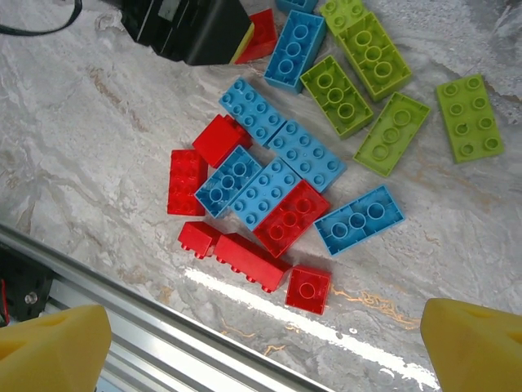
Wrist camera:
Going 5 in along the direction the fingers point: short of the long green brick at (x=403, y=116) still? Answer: yes
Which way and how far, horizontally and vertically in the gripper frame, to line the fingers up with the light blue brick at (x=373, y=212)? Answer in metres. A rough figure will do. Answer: right: 0.09 m, down: 0.05 m
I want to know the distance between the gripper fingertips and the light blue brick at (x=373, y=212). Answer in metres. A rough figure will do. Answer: 0.19 m
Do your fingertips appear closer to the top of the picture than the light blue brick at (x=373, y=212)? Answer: no
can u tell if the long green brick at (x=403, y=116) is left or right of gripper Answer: right
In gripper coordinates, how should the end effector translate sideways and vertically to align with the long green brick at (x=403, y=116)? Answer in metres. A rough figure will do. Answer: right: 0.11 m, up: 0.02 m
